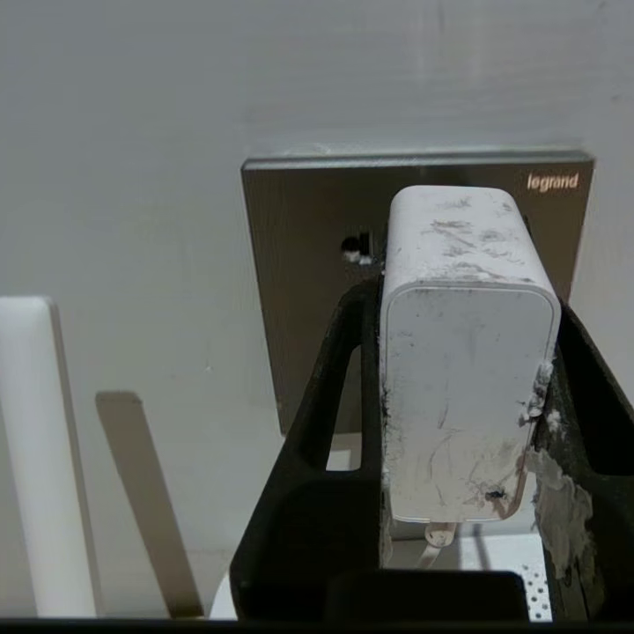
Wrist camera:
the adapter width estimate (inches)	1.3
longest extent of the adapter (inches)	3.0
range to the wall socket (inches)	6.2
